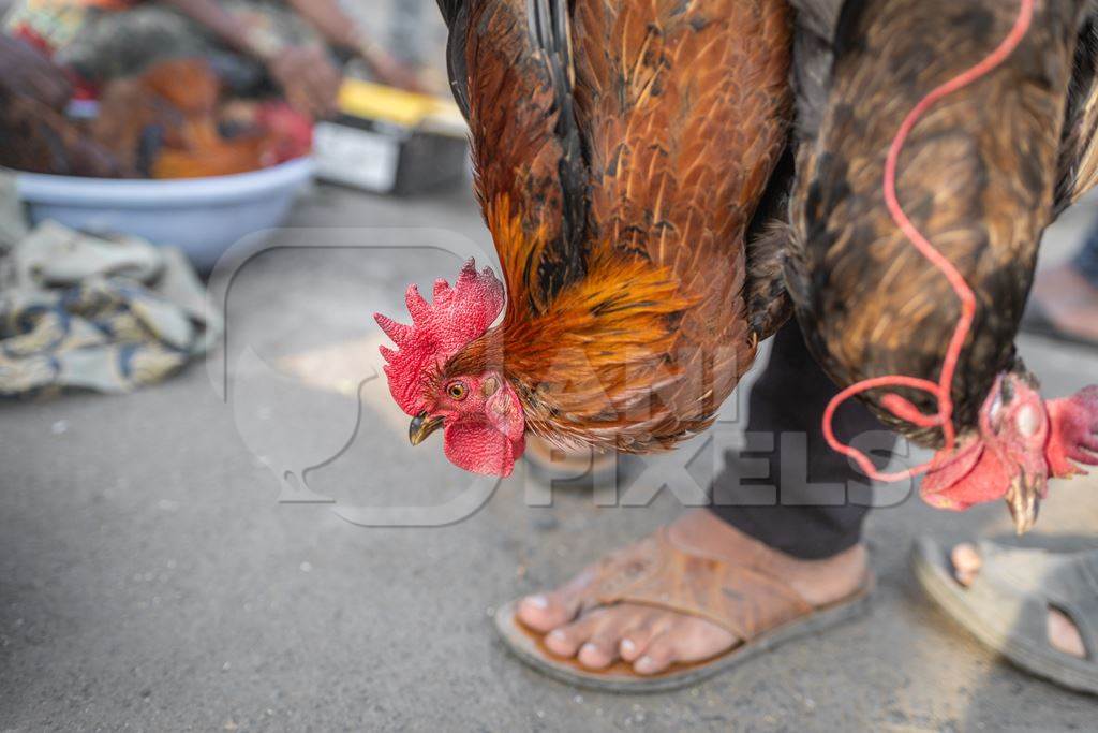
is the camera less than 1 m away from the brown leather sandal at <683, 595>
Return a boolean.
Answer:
true
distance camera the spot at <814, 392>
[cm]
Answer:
75.8 cm
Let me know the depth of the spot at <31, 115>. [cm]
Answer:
107.2 cm
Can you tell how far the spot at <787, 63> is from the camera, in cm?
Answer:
61.4 cm
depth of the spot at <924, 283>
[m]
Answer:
0.541 m
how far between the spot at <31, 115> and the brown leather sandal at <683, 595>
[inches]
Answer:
29.2 in
